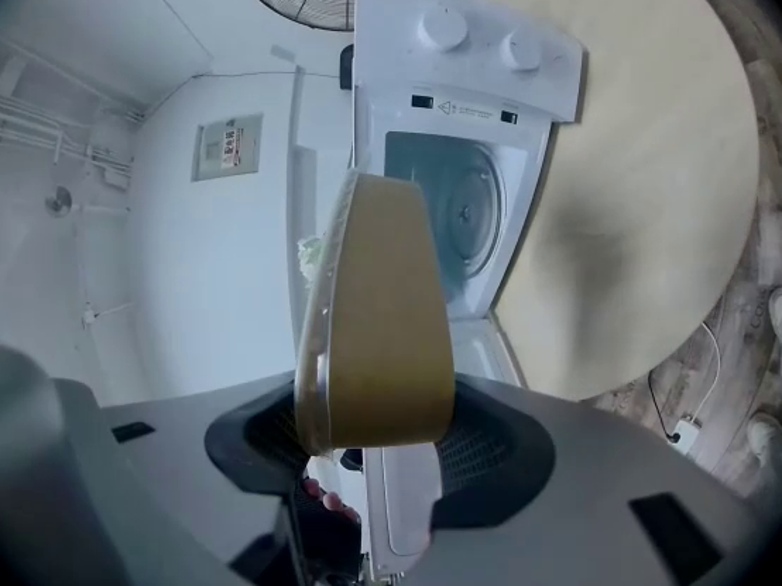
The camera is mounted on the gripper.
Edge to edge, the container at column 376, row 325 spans 5.7 centimetres.
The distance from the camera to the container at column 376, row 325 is 7.9 centimetres.
